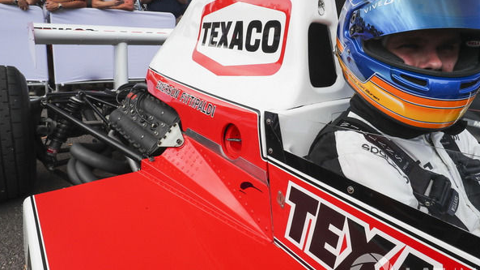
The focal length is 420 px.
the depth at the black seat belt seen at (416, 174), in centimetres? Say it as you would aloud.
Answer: Sixty-nine centimetres
